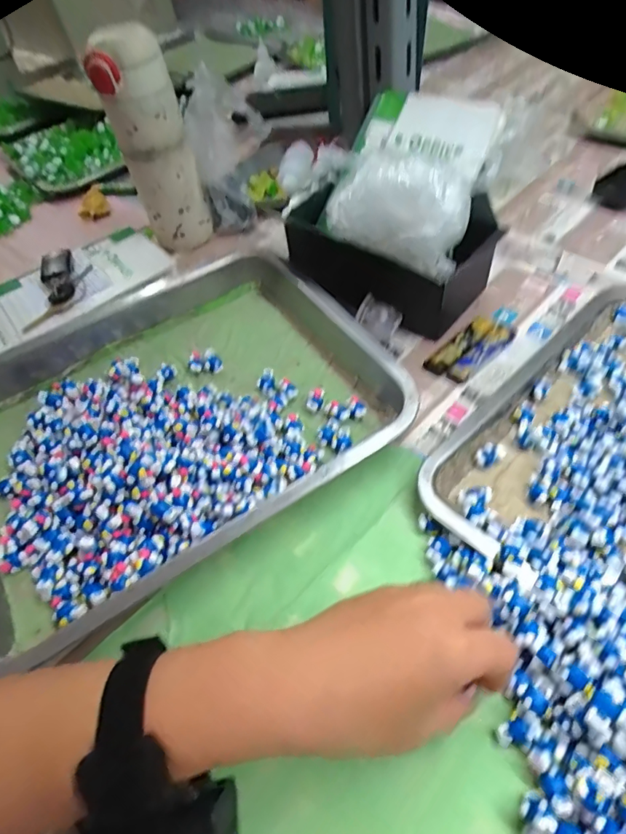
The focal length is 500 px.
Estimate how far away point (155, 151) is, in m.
0.470
